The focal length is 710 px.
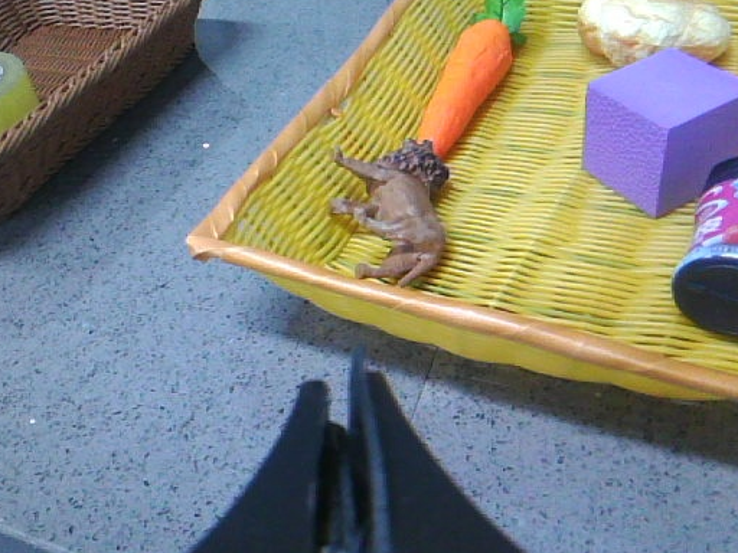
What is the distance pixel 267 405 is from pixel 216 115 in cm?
28.7

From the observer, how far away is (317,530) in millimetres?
74

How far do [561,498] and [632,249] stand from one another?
152 millimetres

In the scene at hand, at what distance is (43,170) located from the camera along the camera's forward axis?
475 mm

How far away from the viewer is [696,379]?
258 mm

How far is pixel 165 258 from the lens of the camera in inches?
16.77

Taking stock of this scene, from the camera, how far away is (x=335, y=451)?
94 mm

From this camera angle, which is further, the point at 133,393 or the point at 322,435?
the point at 133,393

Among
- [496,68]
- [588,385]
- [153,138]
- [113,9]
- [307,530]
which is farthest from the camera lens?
[113,9]

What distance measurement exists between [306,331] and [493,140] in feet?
0.641

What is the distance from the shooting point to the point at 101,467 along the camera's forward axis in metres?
0.323

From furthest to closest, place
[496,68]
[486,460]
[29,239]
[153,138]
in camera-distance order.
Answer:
[153,138] → [496,68] → [29,239] → [486,460]

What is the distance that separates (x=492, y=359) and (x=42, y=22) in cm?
59.0

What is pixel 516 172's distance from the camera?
1.472ft

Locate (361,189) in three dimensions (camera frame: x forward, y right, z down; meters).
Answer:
(0.425, -0.005, -0.053)

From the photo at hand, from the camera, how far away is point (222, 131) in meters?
0.528

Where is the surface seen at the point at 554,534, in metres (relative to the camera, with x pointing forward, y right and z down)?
(0.286, 0.071, 0.099)

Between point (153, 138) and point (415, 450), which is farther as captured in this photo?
point (153, 138)

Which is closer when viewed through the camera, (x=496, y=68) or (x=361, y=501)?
(x=361, y=501)

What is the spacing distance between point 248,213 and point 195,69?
30.7 centimetres

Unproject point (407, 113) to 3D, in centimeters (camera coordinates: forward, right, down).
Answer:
(47.8, 2.6, -11.1)

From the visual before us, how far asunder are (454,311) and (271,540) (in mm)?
217

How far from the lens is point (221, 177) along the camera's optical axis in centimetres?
48.3
